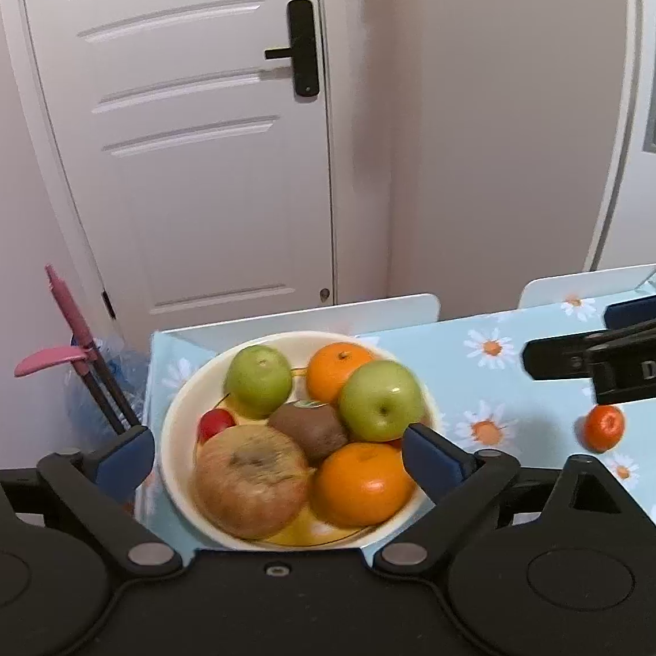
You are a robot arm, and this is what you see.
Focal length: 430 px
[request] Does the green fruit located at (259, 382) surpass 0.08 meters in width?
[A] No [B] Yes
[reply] A
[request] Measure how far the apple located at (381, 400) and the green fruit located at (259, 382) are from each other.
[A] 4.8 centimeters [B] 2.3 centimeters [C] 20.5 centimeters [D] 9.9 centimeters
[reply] D
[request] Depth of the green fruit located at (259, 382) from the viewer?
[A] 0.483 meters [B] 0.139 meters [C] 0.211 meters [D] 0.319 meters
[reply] D
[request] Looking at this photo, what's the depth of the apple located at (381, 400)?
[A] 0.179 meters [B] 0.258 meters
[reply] B
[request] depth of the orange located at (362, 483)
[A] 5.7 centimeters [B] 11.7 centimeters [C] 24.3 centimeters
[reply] C
